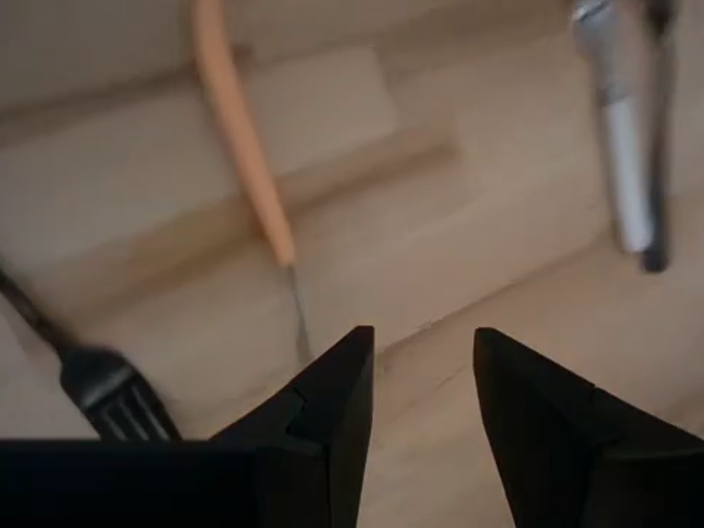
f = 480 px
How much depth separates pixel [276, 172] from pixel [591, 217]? approx. 53 mm
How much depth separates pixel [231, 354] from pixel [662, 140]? approx. 61 mm
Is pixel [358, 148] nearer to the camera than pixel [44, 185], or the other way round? pixel [44, 185]
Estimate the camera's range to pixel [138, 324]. approx. 199 mm
